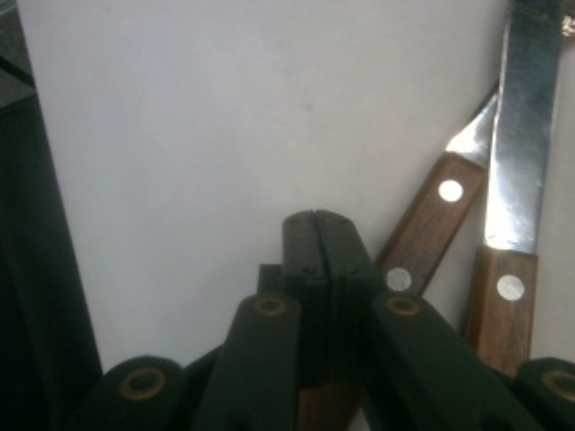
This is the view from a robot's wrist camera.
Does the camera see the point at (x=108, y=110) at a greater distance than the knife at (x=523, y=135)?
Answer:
yes
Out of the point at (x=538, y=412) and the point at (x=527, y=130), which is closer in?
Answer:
the point at (x=538, y=412)
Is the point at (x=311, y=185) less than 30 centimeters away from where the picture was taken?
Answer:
yes
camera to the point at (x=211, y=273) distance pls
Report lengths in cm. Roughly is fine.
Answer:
approximately 12 centimeters
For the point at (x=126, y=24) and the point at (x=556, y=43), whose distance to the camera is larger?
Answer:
the point at (x=126, y=24)
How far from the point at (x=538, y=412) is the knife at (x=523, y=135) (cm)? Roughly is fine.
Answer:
approximately 8 centimeters
